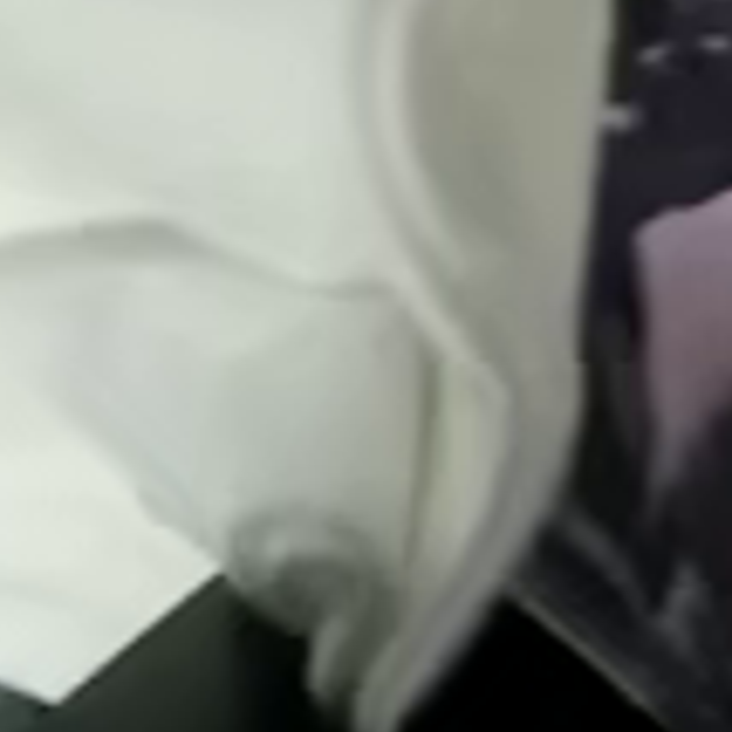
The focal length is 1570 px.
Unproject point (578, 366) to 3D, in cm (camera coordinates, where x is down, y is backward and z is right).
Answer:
(0.0, -18.6, 2.5)

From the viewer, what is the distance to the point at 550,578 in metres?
0.221

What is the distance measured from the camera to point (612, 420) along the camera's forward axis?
0.619 feet

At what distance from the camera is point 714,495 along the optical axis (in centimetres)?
18.5

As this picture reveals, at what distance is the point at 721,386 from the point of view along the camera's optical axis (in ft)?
0.563

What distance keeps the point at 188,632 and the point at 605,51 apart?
0.073m

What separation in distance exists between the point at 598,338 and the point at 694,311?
1.6 centimetres

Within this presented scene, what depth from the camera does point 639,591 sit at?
0.208 m

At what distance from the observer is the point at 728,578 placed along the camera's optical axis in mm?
194

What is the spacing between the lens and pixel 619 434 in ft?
0.622

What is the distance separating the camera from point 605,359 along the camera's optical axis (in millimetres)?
182

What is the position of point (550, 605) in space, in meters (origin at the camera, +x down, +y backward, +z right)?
(0.034, -0.226, 0.026)

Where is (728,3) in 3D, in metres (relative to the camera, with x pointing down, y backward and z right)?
(-0.031, -0.137, 0.031)

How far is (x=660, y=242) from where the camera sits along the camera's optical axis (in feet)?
0.535
